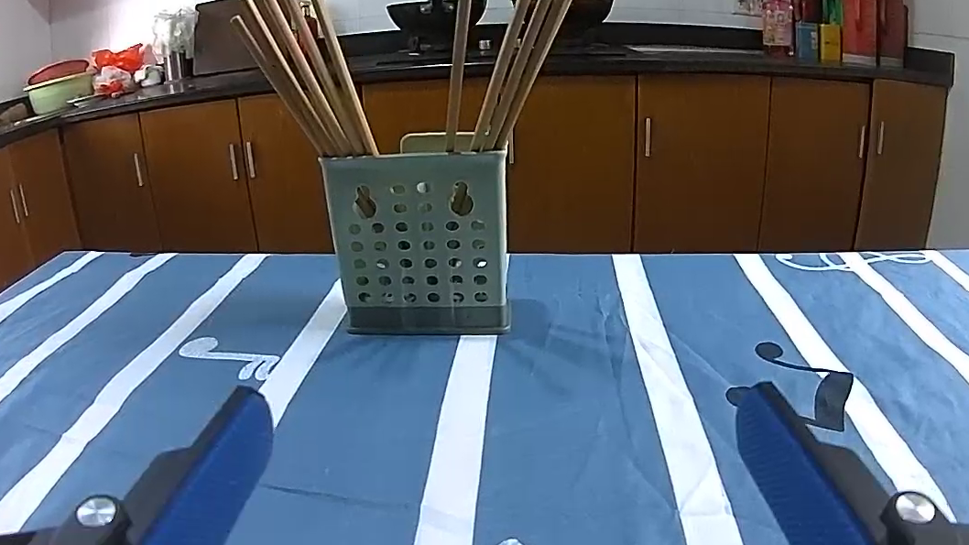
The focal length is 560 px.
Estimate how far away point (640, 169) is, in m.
1.543
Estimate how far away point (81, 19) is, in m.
1.835
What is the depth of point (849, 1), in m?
1.554
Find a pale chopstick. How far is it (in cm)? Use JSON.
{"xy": [500, 75], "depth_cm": 33.3}
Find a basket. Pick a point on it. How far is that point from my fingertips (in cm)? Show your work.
Where the fingertips would meet: at (510, 391), depth ≈ 12.9 cm
Basket: at (419, 223), depth ≈ 39.2 cm
Ahead = object depth - fingertip depth = 39.2 - 12.9 = 26.3 cm
Right of the fingertips ≈ -6.2 cm
Down from the fingertips ≈ -4.5 cm
Distance = √(ahead² + right² + down²) = √(26.3² + (-6.2)² + (-4.5)²) = 27.4 cm
